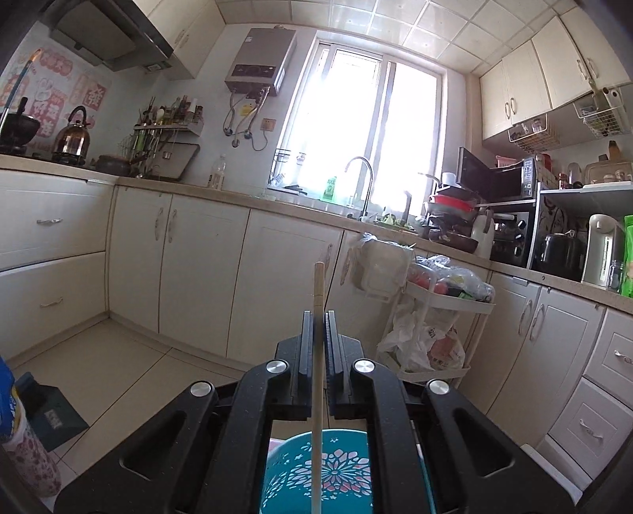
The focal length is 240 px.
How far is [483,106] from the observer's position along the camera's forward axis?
128.2 centimetres

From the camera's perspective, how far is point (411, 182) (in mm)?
1519

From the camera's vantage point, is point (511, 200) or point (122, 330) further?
point (511, 200)

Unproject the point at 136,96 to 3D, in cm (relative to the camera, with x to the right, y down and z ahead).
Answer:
(-126.4, -114.5, 108.0)

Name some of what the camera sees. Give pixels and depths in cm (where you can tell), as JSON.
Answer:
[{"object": "wooden chopstick", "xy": [319, 289], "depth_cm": 13.6}, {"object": "teal cut-out bin", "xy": [336, 471]}]

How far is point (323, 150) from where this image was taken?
58.30 inches

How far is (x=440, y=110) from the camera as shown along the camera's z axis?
1.462 metres

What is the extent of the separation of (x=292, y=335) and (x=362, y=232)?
0.504m

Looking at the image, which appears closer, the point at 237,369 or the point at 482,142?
the point at 237,369

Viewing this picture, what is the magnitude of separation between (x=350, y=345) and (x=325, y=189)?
1.436 m

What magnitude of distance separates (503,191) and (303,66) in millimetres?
1579

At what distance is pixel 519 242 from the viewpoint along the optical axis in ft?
2.986

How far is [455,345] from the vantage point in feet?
2.679

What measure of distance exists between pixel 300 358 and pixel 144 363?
113.0cm

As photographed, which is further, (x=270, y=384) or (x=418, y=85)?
(x=418, y=85)

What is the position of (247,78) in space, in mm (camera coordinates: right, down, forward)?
(-419, -1117, 1175)

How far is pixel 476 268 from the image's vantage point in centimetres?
94.8

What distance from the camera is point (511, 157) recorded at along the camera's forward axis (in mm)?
1218
